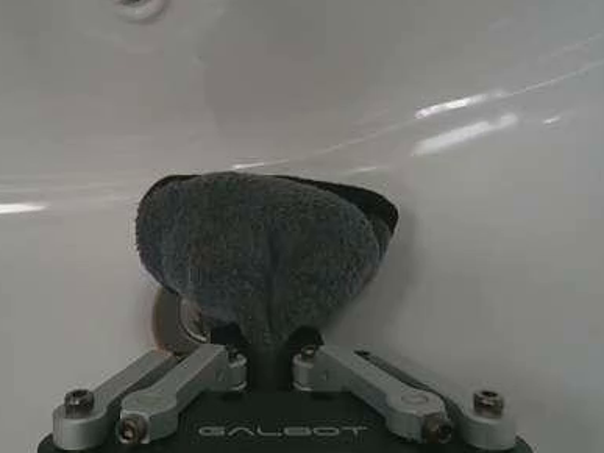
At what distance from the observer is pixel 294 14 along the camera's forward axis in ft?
0.751

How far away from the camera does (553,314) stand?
8.36 inches

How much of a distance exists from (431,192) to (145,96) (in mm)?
126

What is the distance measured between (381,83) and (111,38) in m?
0.111

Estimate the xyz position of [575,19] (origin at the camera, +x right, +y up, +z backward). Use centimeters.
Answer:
(9.4, 7.2, -21.8)

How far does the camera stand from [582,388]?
0.663 feet

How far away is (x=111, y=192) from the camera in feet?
0.917

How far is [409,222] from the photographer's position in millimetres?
236

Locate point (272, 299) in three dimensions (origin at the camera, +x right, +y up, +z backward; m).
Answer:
(-0.009, -0.020, -0.167)

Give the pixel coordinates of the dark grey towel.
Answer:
(262, 249)

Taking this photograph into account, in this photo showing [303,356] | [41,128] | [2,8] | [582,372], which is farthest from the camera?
[41,128]

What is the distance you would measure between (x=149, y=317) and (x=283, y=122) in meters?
0.103

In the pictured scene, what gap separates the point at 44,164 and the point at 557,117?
22.2cm

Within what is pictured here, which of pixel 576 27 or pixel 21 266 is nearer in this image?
pixel 576 27

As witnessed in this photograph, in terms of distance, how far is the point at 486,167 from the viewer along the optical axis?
23.4cm

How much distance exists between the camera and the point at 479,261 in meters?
0.225

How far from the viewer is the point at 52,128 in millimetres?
269

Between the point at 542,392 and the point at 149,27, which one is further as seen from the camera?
the point at 149,27

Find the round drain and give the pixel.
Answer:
(180,319)
